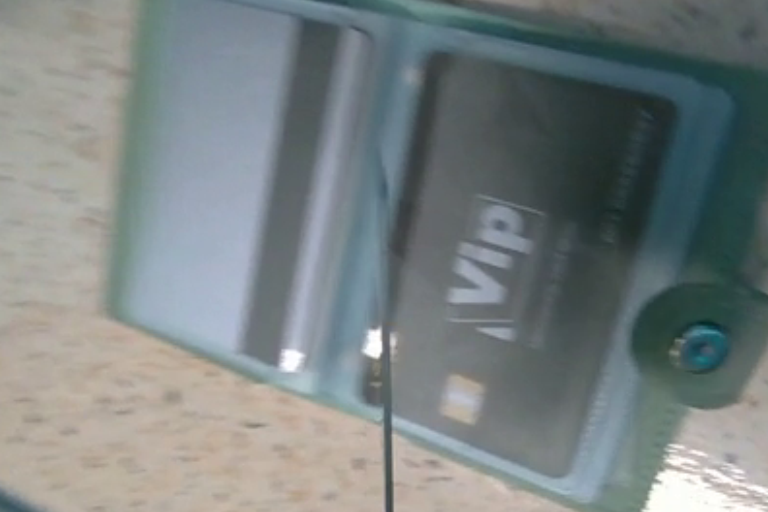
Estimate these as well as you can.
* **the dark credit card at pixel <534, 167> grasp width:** 5.2 cm
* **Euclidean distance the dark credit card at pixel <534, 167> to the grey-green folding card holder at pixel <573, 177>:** 0.8 cm
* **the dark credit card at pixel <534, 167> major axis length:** 8.4 cm
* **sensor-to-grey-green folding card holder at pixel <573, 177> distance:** 15.7 cm
